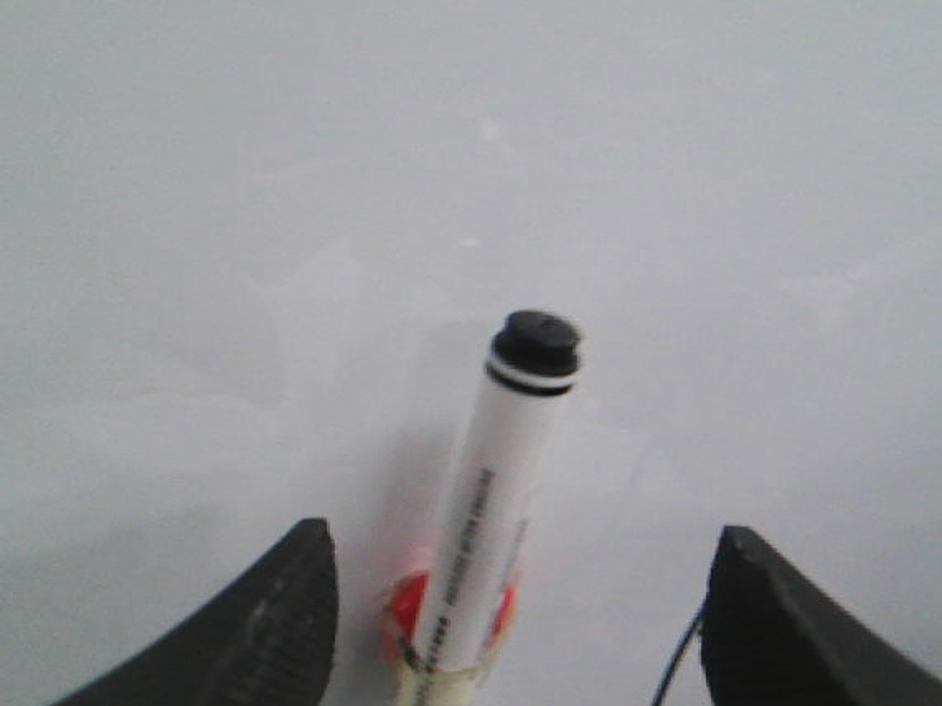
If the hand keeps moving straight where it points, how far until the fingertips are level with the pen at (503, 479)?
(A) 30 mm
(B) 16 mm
(B) 16 mm
